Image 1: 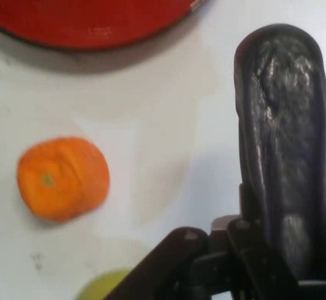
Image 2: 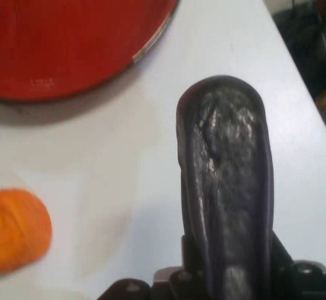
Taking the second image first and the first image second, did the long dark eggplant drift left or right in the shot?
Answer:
right
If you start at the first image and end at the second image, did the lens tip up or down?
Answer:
up
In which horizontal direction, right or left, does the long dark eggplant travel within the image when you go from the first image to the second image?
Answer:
left
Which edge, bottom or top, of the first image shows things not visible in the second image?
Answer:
bottom
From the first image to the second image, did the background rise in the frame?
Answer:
no
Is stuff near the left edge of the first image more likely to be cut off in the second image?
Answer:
yes
